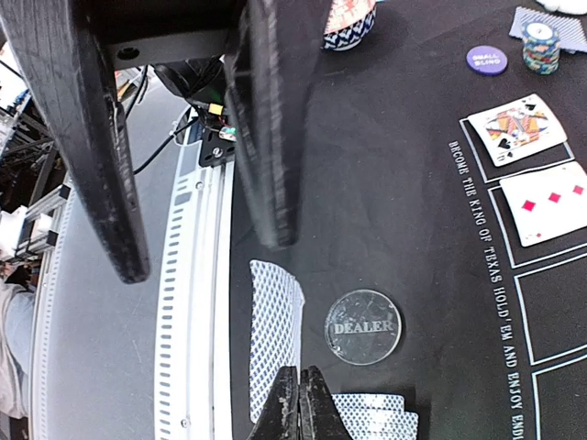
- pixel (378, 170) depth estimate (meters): 0.280
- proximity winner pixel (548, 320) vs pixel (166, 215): pixel (548, 320)
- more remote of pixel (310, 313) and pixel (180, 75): pixel (180, 75)
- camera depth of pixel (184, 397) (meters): 0.272
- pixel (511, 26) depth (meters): 0.270
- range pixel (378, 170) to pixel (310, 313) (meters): 0.142
